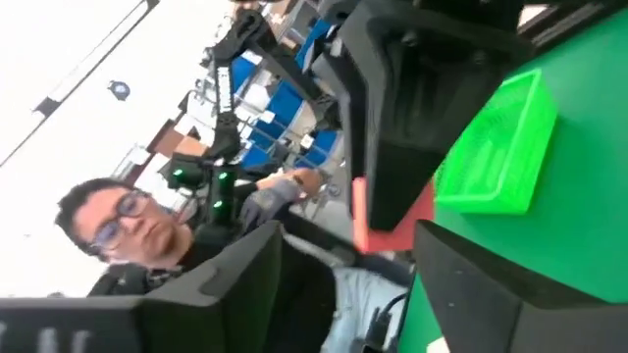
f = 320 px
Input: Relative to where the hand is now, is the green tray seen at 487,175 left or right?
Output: right
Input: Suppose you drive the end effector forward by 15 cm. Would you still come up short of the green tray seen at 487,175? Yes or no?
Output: yes
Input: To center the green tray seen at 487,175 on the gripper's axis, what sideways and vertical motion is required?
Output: 19.7 cm to the right and 7.4 cm down
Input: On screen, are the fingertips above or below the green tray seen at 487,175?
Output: below
